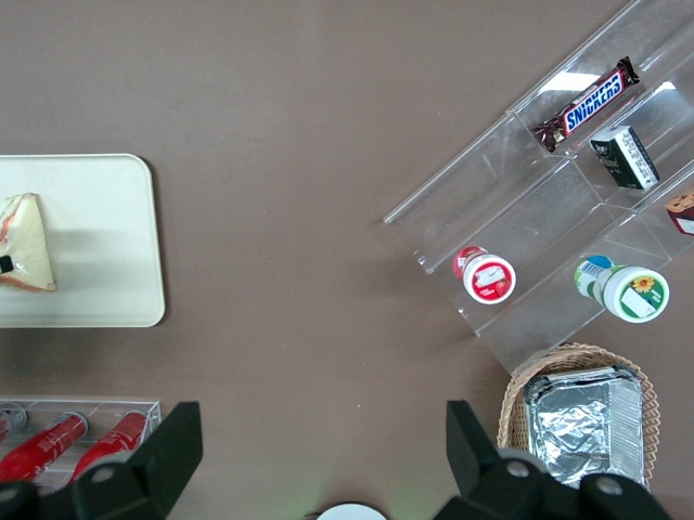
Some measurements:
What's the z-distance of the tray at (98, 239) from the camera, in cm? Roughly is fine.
In camera coordinates, the tray at (98, 239) has a depth of 62 centimeters.
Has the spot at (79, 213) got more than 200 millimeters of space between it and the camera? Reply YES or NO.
YES
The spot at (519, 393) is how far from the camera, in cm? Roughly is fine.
In this image, the depth of the spot at (519, 393) is roughly 59 centimeters.
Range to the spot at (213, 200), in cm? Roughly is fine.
The estimated depth of the spot at (213, 200) from the camera is 60 centimeters.
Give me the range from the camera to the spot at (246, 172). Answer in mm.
The spot at (246, 172) has a depth from the camera of 591 millimeters.
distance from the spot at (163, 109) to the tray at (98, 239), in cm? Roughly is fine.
distance from the spot at (163, 109) to the tray at (98, 239) is roughly 21 centimeters
